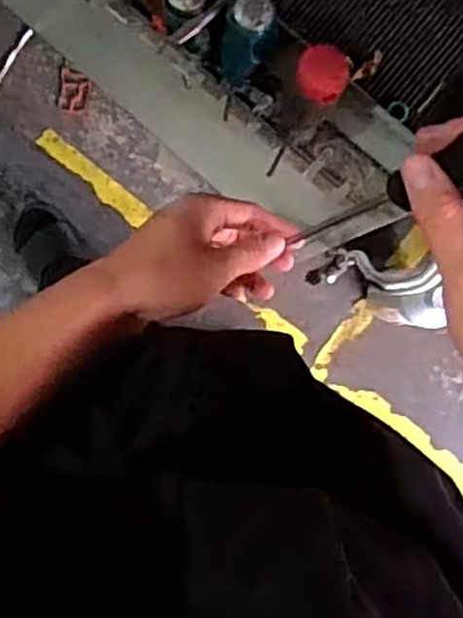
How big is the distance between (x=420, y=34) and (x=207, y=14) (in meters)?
0.127

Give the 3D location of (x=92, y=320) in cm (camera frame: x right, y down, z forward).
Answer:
(-7.8, 0.6, 40.2)

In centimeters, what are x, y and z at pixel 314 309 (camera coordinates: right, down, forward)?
(15.4, 0.1, 138.9)

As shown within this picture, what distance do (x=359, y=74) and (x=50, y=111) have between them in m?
1.092

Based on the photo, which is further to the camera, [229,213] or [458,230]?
[229,213]

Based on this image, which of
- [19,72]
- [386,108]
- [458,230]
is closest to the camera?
[458,230]

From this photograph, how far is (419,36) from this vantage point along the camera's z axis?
1.373 ft

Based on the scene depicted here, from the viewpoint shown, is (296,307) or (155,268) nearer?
(155,268)

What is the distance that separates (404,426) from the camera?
1369 mm

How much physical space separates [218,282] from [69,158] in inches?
40.82

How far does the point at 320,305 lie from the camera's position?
4.545 ft

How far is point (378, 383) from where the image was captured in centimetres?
139.9

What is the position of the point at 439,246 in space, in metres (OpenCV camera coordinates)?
(0.093, -0.029, 0.339)

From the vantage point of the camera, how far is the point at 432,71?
42.2 centimetres

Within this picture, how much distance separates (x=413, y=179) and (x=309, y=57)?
0.080m

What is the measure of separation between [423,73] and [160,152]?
101.8cm

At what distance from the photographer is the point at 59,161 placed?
4.565 ft

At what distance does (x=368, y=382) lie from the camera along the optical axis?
1406mm

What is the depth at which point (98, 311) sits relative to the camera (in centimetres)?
40.2

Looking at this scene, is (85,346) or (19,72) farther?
(19,72)

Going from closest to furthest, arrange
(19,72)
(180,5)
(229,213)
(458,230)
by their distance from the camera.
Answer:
(458,230)
(180,5)
(229,213)
(19,72)

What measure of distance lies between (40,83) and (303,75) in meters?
1.139

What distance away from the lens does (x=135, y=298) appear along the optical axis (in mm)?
412
